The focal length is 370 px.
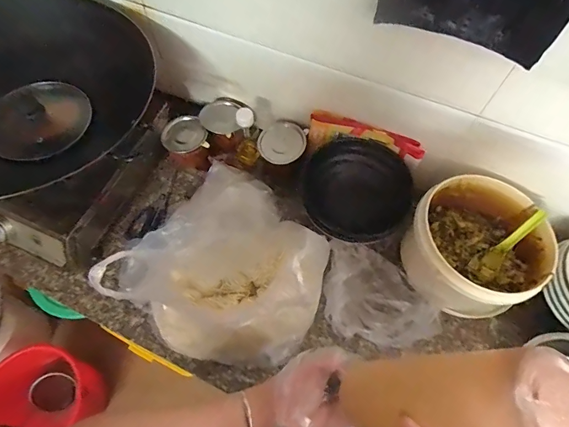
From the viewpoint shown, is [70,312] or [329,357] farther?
[70,312]

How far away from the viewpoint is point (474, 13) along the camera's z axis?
1.446 feet

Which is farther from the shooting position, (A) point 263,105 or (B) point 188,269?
(A) point 263,105

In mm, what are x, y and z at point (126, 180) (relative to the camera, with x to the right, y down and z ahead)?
(-308, -64, 715)

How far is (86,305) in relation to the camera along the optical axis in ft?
2.175

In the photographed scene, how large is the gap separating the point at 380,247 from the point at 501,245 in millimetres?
199

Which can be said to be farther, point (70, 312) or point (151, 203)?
point (70, 312)

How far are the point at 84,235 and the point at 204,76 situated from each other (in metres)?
0.404

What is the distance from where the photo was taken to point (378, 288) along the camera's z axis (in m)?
0.658

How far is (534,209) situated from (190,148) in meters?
0.620

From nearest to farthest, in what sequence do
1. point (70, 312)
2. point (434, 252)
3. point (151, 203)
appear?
point (434, 252) → point (151, 203) → point (70, 312)

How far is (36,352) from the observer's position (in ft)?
3.796

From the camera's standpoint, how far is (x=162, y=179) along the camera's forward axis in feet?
2.513

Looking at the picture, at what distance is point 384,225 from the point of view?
0.709 m

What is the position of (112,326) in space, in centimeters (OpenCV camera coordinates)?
(-30.2, 19.8, 64.4)

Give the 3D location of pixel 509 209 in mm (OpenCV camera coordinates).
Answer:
(377, -7, 640)

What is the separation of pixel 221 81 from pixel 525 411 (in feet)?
2.456

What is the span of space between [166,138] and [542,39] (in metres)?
0.633

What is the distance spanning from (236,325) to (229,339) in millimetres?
28

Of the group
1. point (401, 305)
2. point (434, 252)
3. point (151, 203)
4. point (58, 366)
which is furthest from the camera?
point (58, 366)

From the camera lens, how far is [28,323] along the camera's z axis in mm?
1173

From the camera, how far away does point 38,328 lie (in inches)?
48.00

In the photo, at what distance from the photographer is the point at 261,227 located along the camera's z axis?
24.97 inches
